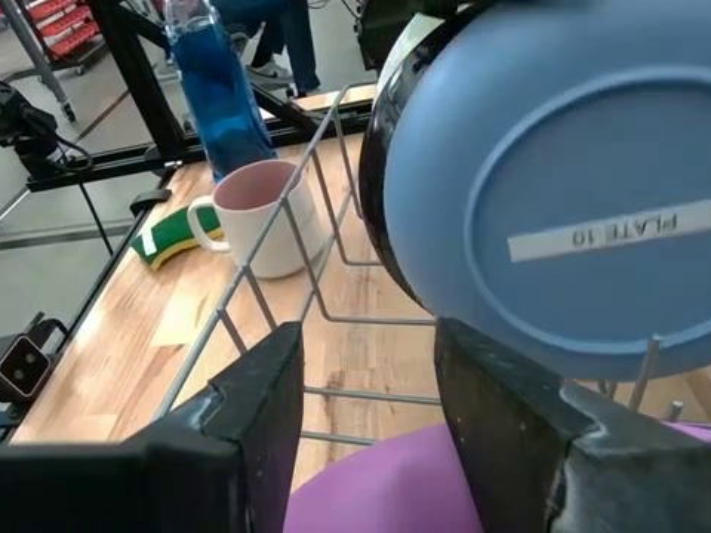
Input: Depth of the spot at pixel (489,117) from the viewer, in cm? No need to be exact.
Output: approx. 15 cm
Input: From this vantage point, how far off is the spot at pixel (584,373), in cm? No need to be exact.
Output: approx. 20 cm
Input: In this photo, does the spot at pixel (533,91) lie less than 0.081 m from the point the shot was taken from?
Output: no
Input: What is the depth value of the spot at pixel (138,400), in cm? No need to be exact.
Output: approx. 41 cm
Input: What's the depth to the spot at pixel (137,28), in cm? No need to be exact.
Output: approx. 66 cm
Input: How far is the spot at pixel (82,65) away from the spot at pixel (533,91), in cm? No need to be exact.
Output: approx. 563 cm
